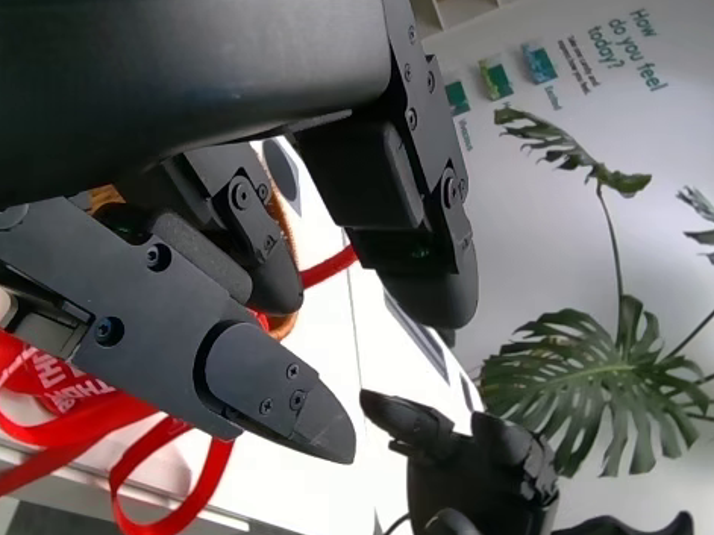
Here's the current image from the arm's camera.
Input: is the point at 563,255 closer than 6m to the camera
Yes or no?
Output: Yes
Input: What's the distance to the point at 601,56 from the camera position?
Output: 3.41m
Input: Estimate the camera's range to the point at 640,135.
Output: 3.10m
Input: Tell me the distance from the viewpoint to the point at 226,81.
Output: 0.06m
